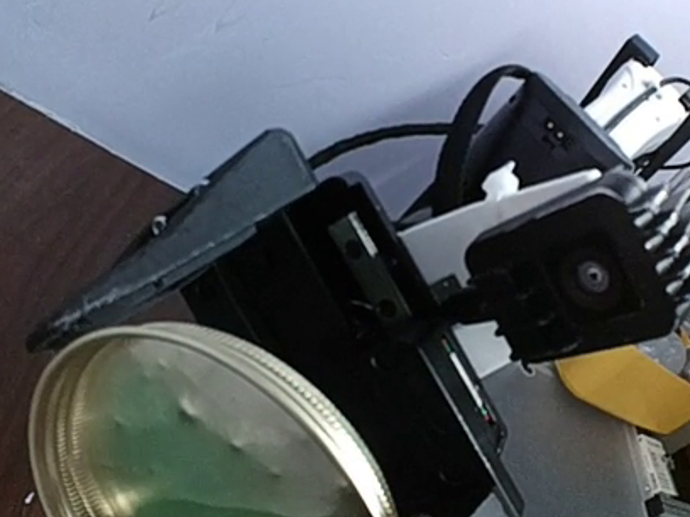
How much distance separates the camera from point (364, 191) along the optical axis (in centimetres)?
15.9

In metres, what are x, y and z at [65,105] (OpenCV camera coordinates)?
(-0.344, -0.184, 0.625)

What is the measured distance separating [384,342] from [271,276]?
4.1 centimetres

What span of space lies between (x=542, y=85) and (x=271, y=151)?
4.26 inches

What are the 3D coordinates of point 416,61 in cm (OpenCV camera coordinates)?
(7.3, -20.5, 56.5)

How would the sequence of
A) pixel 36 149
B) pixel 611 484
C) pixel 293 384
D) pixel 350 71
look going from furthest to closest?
pixel 611 484
pixel 350 71
pixel 36 149
pixel 293 384

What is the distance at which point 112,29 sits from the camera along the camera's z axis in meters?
0.565

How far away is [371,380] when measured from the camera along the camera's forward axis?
0.162 m

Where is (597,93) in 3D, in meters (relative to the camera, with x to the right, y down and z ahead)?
(0.188, -0.124, 0.385)

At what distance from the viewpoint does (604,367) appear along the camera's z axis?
68.0cm

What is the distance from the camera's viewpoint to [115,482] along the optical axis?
0.121 m

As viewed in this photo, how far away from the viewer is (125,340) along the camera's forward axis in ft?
0.348

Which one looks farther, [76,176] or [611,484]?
[611,484]

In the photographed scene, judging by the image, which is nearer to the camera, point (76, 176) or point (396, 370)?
point (396, 370)

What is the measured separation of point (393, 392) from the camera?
0.160 metres

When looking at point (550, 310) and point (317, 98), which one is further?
point (317, 98)

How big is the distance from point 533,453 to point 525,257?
558mm

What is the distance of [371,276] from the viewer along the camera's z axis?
163mm

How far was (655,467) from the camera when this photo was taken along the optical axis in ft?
2.344

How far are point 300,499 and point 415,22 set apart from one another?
53.0 cm

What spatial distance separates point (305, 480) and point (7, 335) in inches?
14.72

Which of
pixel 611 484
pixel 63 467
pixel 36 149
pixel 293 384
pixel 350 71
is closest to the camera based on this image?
pixel 293 384

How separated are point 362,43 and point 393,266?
17.96 inches
